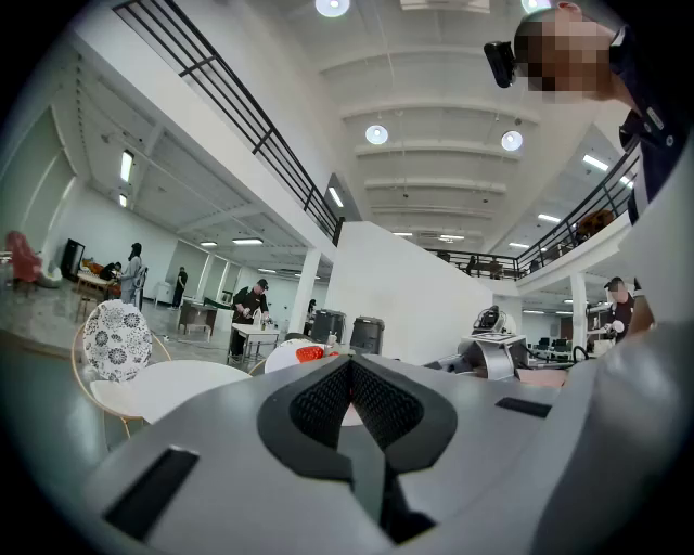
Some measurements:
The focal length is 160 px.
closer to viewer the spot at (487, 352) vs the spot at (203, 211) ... spot at (487, 352)
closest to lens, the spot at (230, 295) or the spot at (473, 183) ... spot at (473, 183)
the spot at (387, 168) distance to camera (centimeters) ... 455
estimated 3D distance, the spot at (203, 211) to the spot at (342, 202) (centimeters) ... 385
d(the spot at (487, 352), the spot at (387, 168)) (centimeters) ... 574
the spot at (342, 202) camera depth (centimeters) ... 501
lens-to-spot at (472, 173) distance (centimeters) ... 386
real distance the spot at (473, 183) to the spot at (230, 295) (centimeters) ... 890
